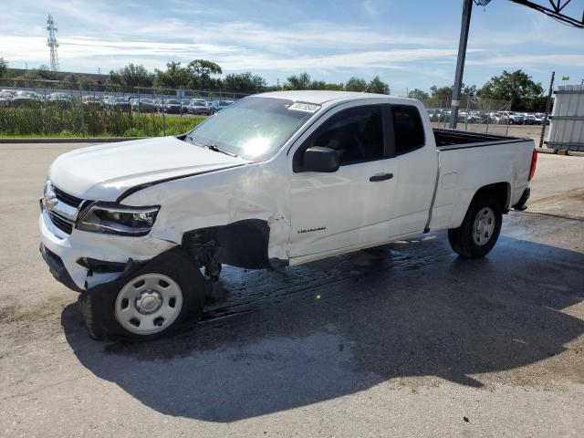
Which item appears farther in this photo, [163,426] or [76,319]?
[76,319]

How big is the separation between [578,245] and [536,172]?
8.59 meters

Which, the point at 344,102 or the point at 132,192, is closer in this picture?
the point at 132,192

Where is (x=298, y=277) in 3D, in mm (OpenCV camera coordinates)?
(74, 635, 5457)

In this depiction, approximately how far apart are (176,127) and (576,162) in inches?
649

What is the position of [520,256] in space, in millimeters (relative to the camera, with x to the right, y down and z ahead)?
(3002, 497, 6641)

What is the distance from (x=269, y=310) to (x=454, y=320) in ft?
5.53

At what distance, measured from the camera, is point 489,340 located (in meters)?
4.25

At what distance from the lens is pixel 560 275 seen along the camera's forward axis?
600 cm

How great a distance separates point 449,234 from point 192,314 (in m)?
3.66

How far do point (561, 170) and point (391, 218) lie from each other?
1317 centimetres

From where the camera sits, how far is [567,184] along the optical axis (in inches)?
508

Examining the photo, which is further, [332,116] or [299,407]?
[332,116]

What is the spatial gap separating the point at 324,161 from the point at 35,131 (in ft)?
59.7

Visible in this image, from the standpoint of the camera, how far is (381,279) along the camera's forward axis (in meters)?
5.53

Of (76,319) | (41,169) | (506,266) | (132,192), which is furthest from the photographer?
(41,169)

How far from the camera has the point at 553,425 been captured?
3156 millimetres

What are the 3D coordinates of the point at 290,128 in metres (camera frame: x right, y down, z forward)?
(-0.01, -0.82, 4.54)

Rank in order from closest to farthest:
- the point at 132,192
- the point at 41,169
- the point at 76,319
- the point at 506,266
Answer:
1. the point at 132,192
2. the point at 76,319
3. the point at 506,266
4. the point at 41,169

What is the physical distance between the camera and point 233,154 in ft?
14.5

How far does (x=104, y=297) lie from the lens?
360 cm

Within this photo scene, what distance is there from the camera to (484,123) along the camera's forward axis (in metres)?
29.1

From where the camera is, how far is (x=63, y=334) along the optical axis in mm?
3977
